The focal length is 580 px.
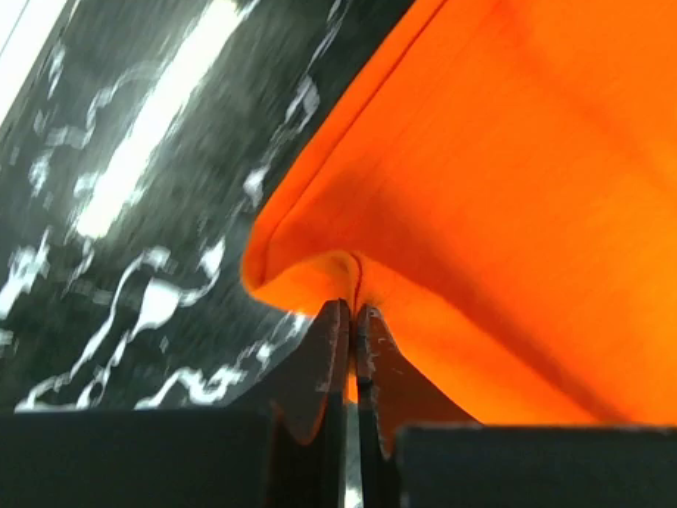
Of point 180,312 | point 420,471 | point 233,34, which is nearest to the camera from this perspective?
point 420,471

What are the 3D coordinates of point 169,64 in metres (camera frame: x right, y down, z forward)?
(-0.054, -0.061, 0.185)

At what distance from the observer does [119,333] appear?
0.747 ft

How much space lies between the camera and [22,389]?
237 millimetres

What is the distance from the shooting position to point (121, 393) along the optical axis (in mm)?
240

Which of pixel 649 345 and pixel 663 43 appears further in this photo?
pixel 649 345

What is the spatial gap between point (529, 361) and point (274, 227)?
115 mm

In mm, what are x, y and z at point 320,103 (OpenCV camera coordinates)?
(-6, -51, 193)

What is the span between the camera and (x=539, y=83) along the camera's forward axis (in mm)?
186

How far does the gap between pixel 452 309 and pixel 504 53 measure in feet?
0.301

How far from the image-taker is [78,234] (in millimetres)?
209

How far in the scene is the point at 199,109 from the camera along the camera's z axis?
192 millimetres

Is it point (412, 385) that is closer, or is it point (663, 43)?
point (412, 385)

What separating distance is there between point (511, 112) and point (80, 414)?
18.2 cm

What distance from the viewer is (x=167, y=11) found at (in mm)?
179

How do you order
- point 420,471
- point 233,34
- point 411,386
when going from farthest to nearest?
1. point 233,34
2. point 411,386
3. point 420,471

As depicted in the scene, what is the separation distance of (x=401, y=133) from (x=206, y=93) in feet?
0.216

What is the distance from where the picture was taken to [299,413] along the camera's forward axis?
79mm

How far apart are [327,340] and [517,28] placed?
4.91 inches

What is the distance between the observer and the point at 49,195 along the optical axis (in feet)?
0.666

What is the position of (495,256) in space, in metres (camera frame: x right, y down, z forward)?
(0.059, 0.001, 0.212)

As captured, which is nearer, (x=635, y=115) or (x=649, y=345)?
(x=635, y=115)

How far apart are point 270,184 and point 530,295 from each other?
0.352 ft
